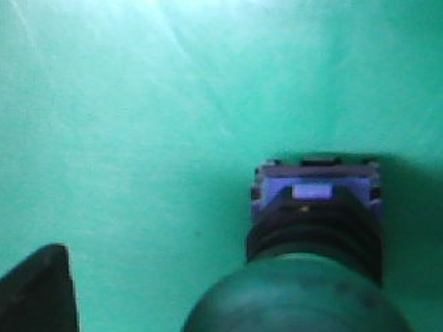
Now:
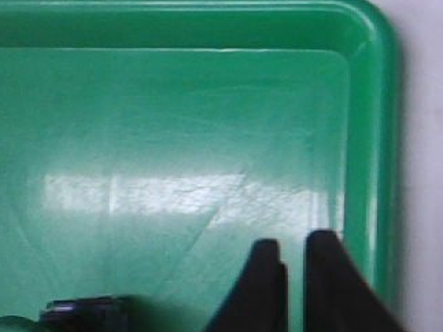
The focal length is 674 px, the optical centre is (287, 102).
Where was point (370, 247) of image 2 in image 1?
out of view
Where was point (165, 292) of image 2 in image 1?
[440, 150]
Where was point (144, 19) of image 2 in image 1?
out of view
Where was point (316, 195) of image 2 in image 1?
out of view
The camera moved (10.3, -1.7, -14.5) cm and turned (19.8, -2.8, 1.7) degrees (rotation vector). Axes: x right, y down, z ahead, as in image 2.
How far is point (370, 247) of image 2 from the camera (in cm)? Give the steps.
Same point in image 1: out of view, so can't triangulate
Estimated depth: about 26.7 cm
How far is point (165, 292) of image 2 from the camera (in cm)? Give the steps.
Same point in image 1: (440, 150)
Lens distortion: small
With the camera's turn undone = (440, 150) rotated by (-19.8, 2.8, -1.7) degrees = (496, 397)
Parallax in x = 496 - 165 = 331 px
Pixels from centre = 496 - 287 = 209 px
Depth = (focal length * move right - pixels from centre * move ahead) / parallax = (674 * 10.3 - 209 * (-14.5)) / 331 = (6942.2 - (-3030.5)) / 331 = 9972.7 / 331 = 30.1 cm
